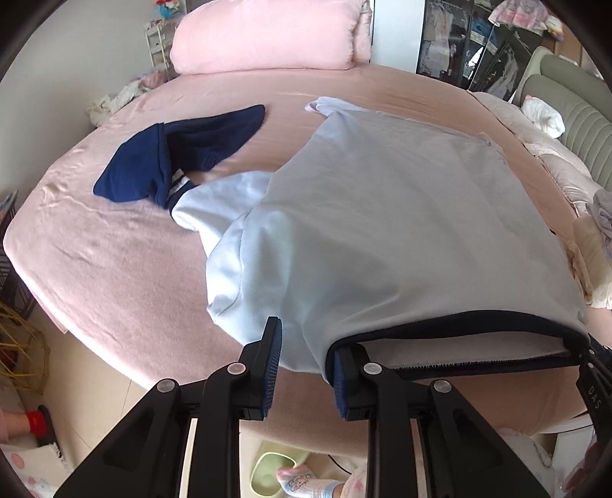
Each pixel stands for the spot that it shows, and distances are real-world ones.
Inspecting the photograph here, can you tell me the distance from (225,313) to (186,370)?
49 mm

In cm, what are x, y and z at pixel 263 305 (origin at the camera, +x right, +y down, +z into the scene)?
(-2.1, 2.3, 12.2)

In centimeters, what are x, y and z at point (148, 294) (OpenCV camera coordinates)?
(-12.1, 2.5, 15.6)

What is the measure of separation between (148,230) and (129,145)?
0.126 meters

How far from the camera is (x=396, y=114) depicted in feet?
1.235

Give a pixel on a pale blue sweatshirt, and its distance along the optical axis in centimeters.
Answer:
[382, 214], 17.5 centimeters

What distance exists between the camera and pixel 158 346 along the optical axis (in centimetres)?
13.4

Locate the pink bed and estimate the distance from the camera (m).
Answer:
(114, 268), 0.169 m

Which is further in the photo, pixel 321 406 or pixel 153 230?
pixel 153 230

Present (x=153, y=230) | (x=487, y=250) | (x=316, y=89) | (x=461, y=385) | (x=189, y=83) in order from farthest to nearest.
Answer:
(x=189, y=83) → (x=316, y=89) → (x=153, y=230) → (x=487, y=250) → (x=461, y=385)

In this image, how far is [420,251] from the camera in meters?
0.152

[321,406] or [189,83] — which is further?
[189,83]

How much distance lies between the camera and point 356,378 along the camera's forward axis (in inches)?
2.81

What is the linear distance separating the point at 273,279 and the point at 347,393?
75 millimetres

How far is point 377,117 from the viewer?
331 mm

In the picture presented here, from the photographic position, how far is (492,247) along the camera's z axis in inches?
6.45

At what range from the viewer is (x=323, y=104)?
35.6 cm

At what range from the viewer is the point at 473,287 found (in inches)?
5.33

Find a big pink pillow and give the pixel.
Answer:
(267, 34)

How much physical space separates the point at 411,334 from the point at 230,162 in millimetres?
264
